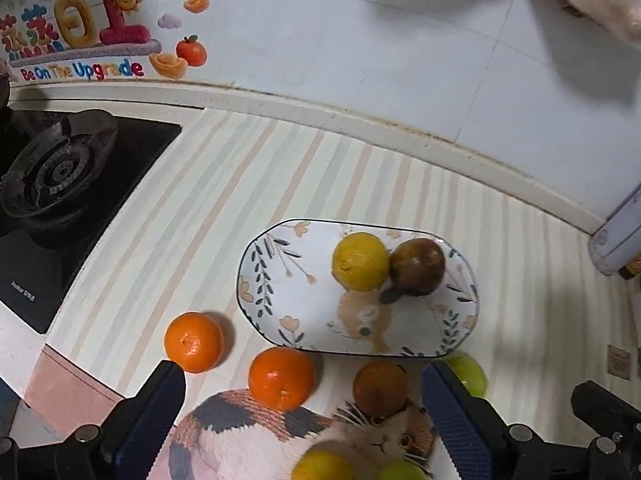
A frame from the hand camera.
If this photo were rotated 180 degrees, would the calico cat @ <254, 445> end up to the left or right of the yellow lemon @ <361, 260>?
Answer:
right
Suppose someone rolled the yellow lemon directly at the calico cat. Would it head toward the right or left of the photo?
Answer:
left
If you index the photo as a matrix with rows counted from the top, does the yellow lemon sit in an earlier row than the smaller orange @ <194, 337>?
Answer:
yes
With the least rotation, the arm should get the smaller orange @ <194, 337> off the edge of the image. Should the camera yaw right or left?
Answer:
right
